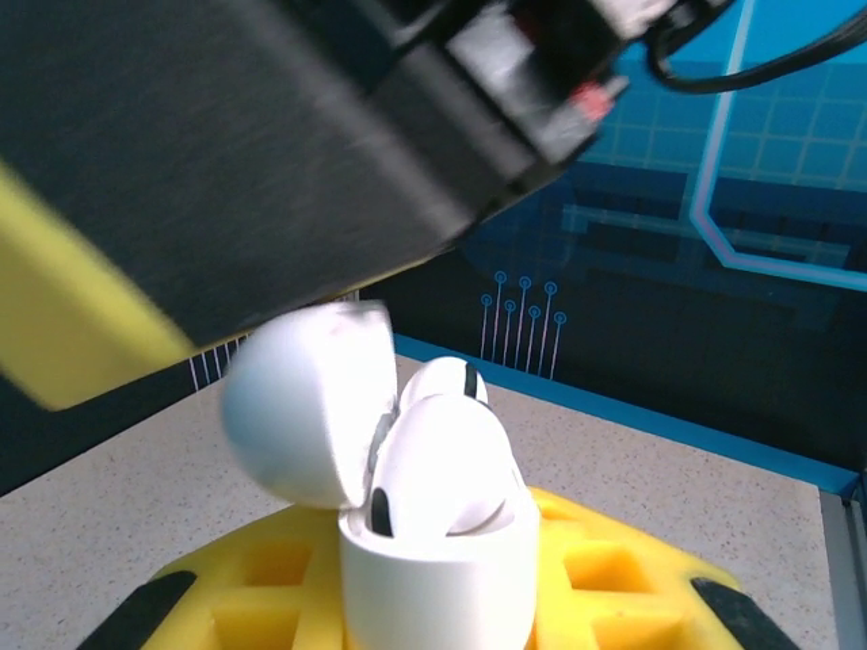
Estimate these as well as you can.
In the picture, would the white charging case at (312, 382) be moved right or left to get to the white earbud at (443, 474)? Right.
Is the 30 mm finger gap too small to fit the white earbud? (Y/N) N.
